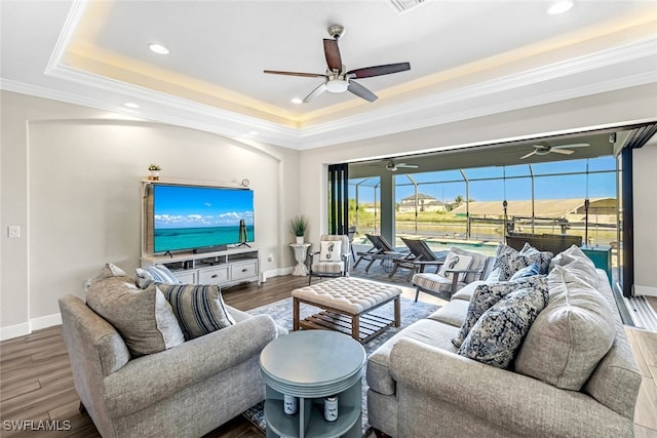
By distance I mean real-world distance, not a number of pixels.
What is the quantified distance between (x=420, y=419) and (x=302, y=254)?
4.82m

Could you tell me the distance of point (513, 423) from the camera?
1.24 meters

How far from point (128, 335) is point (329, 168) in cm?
513

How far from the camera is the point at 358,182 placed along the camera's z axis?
9969 mm

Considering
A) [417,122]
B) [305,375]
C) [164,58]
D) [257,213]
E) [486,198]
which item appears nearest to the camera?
[305,375]

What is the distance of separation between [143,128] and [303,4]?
305 centimetres

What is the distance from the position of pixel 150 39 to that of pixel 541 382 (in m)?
4.07

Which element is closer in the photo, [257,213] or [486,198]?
[257,213]

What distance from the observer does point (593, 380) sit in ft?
3.96

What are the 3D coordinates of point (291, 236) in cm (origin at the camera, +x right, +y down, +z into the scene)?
(-80, 37, 640)

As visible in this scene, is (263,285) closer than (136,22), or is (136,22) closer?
(136,22)

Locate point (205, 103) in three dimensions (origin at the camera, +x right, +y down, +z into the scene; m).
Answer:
(-1.80, -1.70, 4.40)

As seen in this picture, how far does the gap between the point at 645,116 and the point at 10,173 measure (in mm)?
6814

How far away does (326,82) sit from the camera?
2893 mm

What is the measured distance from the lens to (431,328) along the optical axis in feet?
7.30

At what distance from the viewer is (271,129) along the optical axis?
5207 millimetres

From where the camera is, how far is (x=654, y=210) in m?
4.43

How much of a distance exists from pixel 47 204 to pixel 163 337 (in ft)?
10.4

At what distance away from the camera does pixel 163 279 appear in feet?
7.88

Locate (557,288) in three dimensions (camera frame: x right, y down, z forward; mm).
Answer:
(1241, 378, 1620)

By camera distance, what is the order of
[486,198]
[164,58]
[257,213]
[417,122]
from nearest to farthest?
1. [164,58]
2. [417,122]
3. [257,213]
4. [486,198]

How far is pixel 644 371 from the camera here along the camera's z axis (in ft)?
8.33
